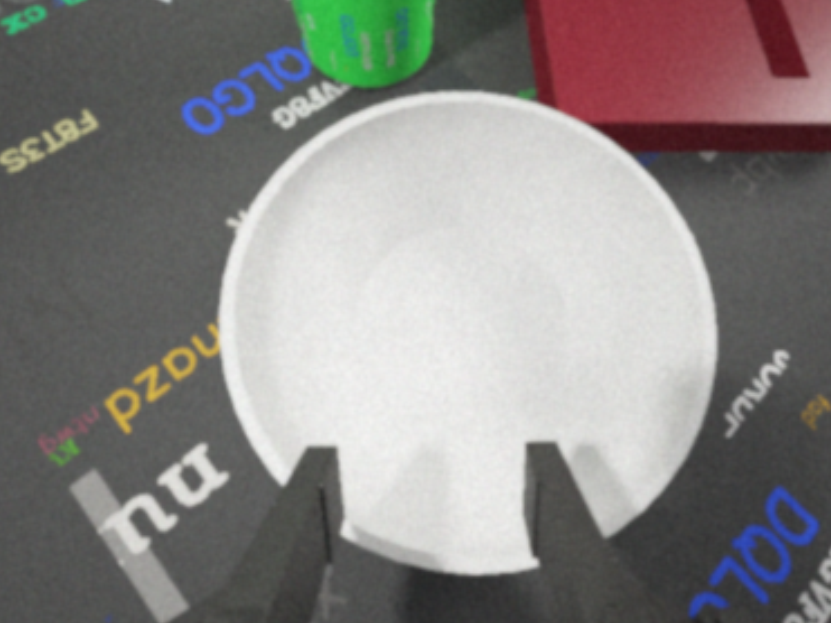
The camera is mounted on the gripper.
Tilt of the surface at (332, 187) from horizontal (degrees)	58
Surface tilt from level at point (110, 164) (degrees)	0
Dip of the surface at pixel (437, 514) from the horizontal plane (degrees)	55
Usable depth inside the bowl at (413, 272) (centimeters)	4.4
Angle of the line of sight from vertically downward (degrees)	16
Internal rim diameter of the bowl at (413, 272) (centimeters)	15.9
